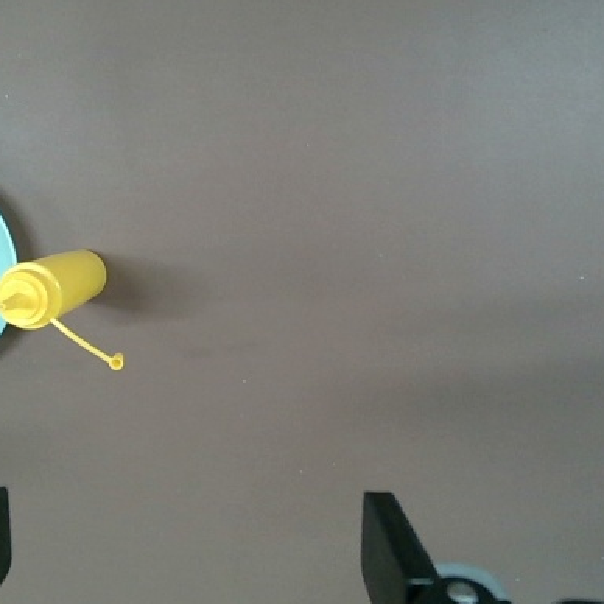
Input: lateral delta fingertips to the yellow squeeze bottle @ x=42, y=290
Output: 11.5 centimetres left or so.
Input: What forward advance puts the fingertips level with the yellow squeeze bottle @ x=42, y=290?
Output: Estimated 25.1 centimetres.
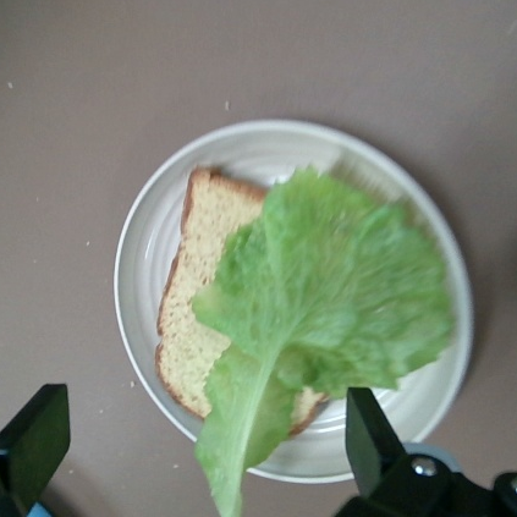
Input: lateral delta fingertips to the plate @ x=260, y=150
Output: 2.1 centimetres right or so.
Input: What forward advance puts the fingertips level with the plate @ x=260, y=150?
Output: Estimated 10.3 centimetres.
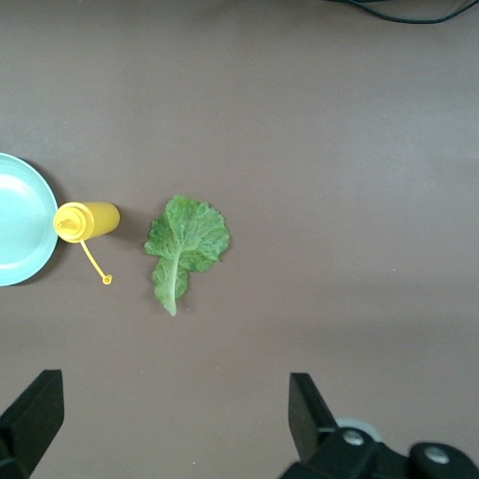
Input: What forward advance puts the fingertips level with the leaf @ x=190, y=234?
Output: Estimated 41.3 centimetres.
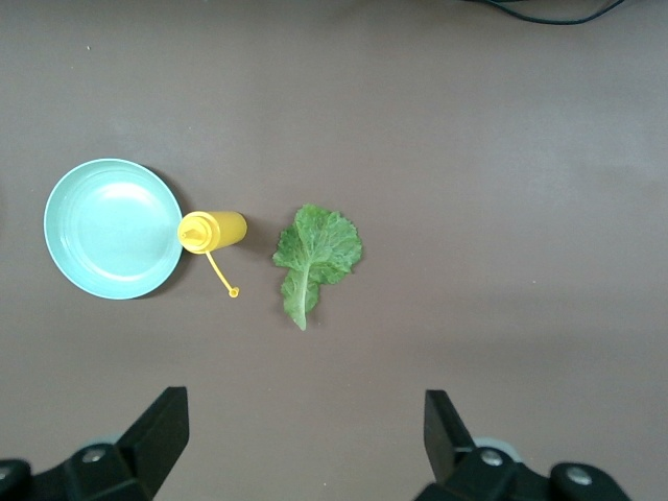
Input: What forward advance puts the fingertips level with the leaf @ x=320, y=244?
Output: Estimated 41.3 centimetres.
